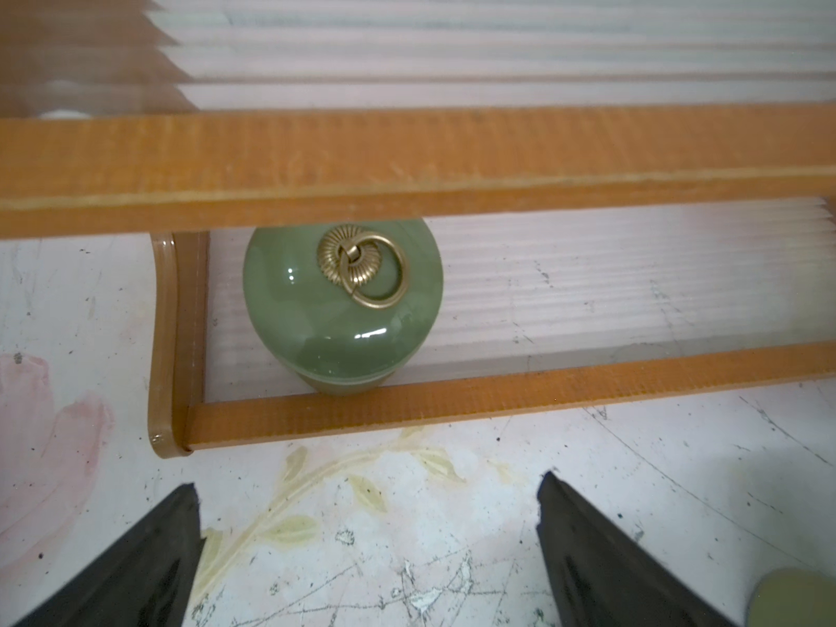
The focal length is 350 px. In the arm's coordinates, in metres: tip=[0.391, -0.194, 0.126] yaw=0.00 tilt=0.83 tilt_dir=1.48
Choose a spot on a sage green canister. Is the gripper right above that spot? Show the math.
Sage green canister: pixel (342, 286)
Where the gripper would land: (354, 474)
Offset right in the picture: about -0.010 m
Offset up in the picture: about 0.059 m
Picture right, in the arm's axes = (cos(yaw), sin(yaw)) = (cos(0.00), sin(0.00)) = (1.000, 0.000)
Picture up, in the arm's axes = (-sin(yaw), cos(yaw)) = (0.000, 1.000)
Move = offset right * picture right + offset up * picture up = -0.010 * (1.000, 0.000) + 0.059 * (0.000, 1.000) = (-0.010, 0.059) m
New position = tip + move = (0.391, -0.194) + (-0.010, 0.059) = (0.381, -0.135) m
Length of the move = sqrt((-0.010)^2 + 0.059^2) = 0.060 m
Lined up (within 0.02 m)? 0.060 >= 0.02, so no
